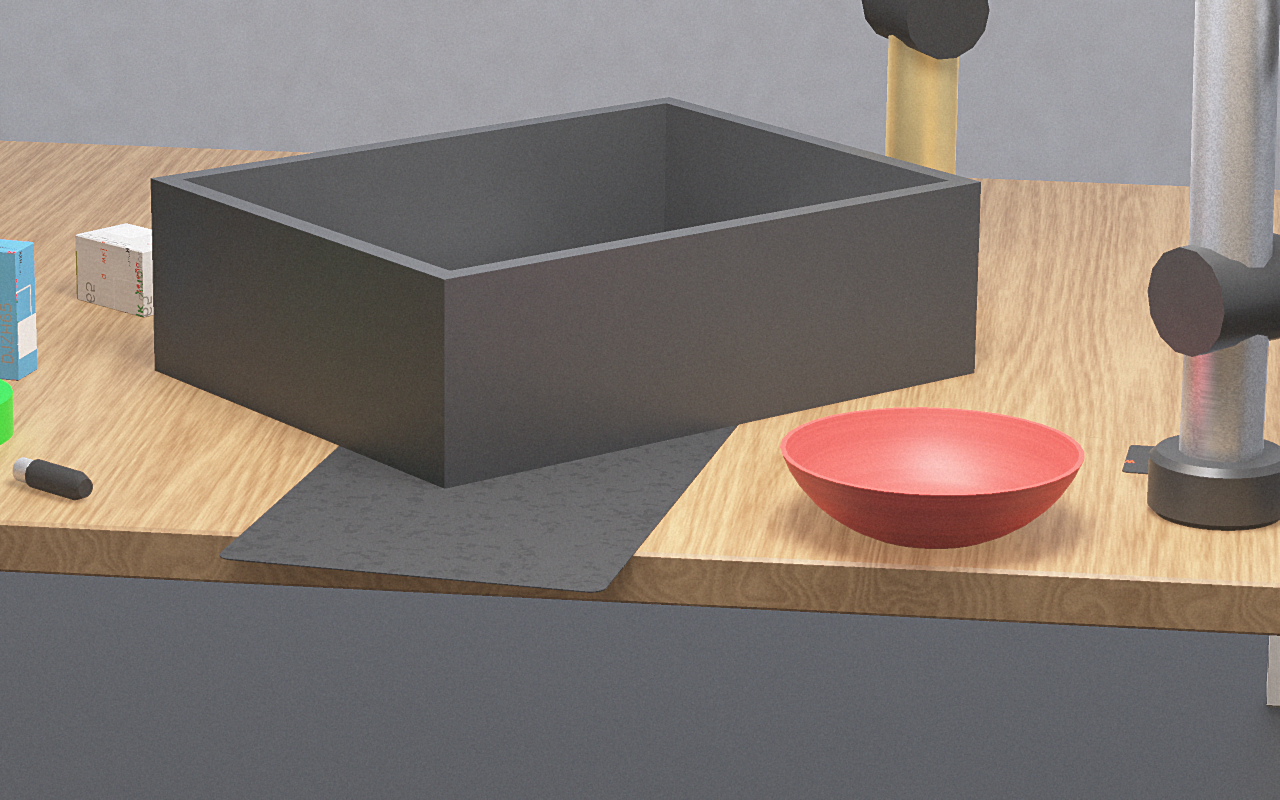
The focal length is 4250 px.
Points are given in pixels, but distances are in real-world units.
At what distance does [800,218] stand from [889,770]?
4.698 feet

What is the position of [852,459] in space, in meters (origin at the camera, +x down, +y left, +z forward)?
(0.033, -0.117, 2.350)

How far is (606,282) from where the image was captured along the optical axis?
240.1cm

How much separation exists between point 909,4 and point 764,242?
0.296 m

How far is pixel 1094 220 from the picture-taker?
2988 mm

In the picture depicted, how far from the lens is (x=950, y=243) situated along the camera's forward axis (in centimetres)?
256.4

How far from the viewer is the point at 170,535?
2.289 m

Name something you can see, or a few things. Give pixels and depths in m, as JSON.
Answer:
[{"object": "plug", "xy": [53, 478], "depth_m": 2.335}]

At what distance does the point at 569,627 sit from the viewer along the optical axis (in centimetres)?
420.6

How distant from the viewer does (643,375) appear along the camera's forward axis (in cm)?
243.4

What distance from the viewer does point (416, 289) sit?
7.714 ft

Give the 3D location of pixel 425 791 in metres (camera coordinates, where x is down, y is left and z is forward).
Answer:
(0.348, 0.190, 3.777)

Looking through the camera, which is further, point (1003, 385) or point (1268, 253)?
point (1003, 385)

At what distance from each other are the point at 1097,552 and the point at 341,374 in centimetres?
45.3

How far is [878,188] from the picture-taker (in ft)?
8.605

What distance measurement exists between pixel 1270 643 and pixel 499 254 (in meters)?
1.476

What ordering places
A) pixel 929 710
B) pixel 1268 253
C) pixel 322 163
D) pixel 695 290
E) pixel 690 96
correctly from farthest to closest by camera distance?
1. pixel 690 96
2. pixel 929 710
3. pixel 322 163
4. pixel 695 290
5. pixel 1268 253

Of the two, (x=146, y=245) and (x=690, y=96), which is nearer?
(x=146, y=245)
